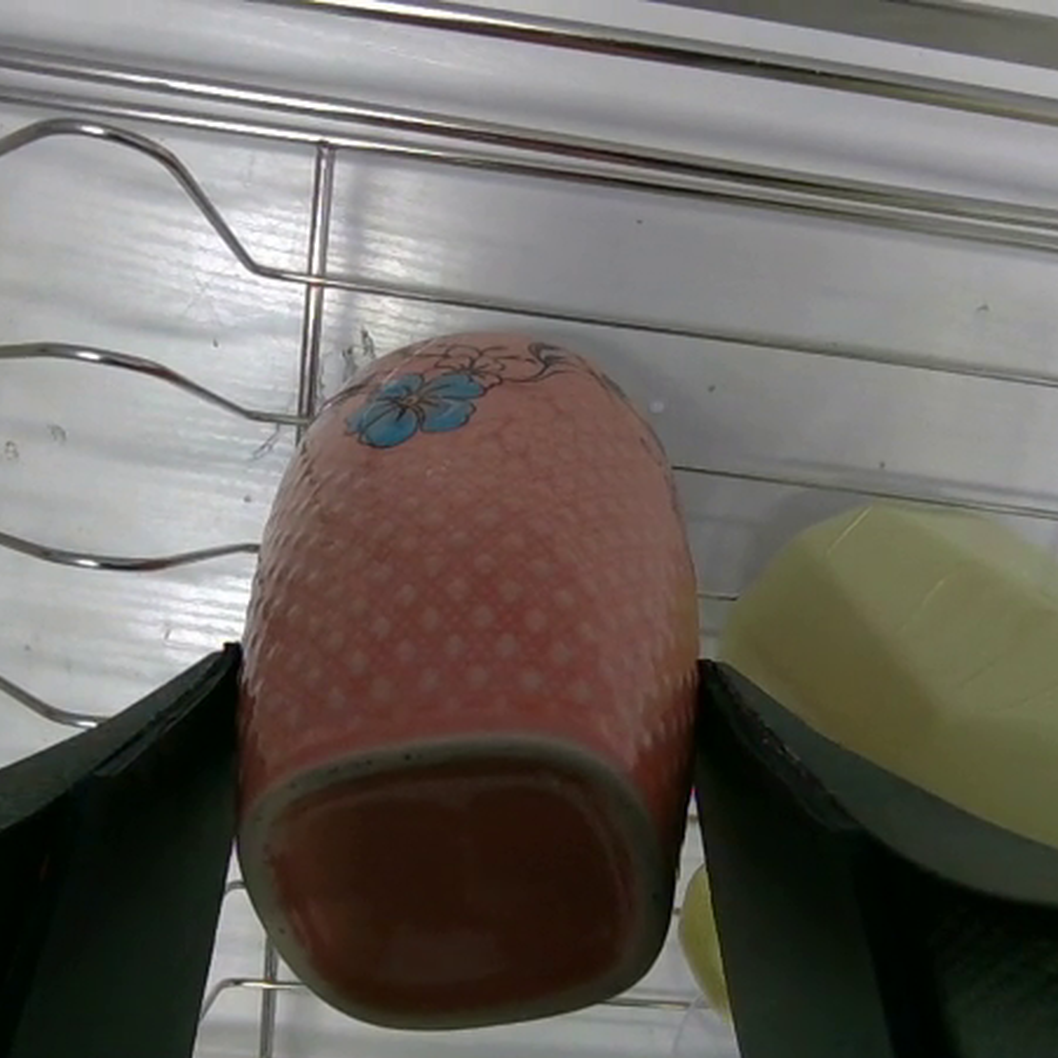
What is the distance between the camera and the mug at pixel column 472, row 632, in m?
0.112 m
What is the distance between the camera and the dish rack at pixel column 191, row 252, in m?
0.215 m
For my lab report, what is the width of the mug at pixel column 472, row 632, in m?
0.061 m
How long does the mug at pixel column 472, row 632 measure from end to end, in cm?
11.4 cm
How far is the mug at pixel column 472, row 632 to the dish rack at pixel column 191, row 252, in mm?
150 mm
